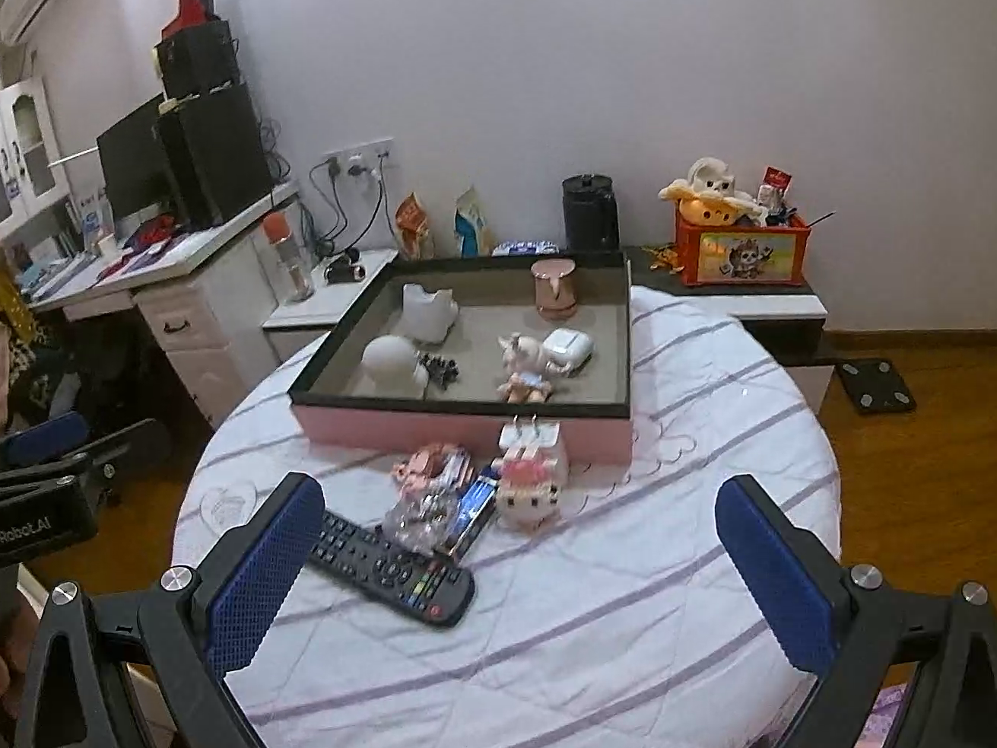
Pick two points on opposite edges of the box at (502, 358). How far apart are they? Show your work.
True size: about 29.5 cm
Endpoints: (311, 358), (630, 358)
Size in pixels = 630 - 311 = 319 px
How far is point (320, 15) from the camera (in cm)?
99.6
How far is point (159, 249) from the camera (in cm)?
102.2
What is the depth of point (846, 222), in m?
1.13
